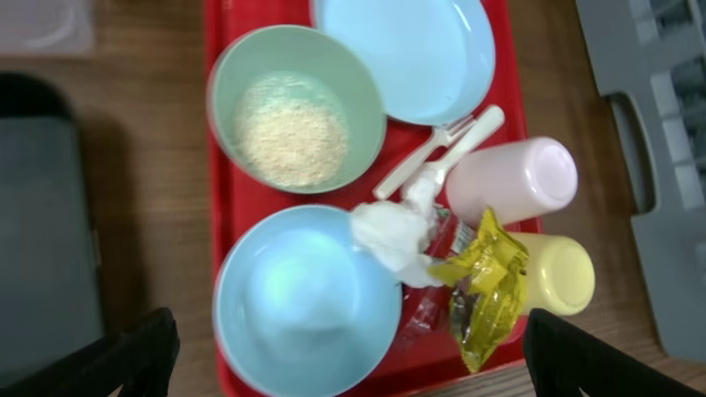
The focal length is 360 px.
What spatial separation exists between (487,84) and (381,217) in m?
0.198

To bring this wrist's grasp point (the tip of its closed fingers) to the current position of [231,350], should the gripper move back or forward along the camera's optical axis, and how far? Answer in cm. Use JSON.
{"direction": "forward", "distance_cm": 11.2}

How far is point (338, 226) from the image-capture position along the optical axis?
0.835 ft

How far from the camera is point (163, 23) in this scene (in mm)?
263

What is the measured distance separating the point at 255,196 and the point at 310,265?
66 mm

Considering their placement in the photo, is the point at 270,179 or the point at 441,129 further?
the point at 441,129

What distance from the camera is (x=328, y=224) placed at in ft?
0.832

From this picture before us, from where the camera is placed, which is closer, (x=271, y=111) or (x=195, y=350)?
(x=195, y=350)

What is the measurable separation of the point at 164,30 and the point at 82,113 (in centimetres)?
8.4

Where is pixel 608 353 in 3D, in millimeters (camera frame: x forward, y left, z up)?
(68, -49, -29)

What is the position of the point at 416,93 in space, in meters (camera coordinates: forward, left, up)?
(0.334, -0.058, 0.099)

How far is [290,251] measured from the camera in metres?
0.266

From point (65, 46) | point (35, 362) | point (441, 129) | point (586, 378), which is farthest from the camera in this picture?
point (441, 129)

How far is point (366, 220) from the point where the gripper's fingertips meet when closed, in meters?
0.138

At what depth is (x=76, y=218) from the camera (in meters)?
0.224

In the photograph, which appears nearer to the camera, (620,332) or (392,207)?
(392,207)

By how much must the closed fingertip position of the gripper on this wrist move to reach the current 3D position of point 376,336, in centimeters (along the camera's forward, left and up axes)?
(15.4, -1.7, -6.2)

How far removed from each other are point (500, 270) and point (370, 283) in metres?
0.094

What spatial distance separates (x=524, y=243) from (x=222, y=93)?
247 mm

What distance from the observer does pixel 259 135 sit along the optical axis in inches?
10.44

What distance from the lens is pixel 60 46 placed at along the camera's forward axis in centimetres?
23.6

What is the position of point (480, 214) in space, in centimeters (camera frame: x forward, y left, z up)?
(30.8, -10.9, -1.3)

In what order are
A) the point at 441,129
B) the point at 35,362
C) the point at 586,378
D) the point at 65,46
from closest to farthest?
the point at 586,378 < the point at 35,362 < the point at 65,46 < the point at 441,129

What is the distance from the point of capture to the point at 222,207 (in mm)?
251

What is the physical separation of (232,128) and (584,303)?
283 mm

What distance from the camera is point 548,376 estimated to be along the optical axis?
84mm

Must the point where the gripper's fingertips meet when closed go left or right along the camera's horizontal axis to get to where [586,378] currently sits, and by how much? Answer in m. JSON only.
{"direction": "right", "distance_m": 0.047}
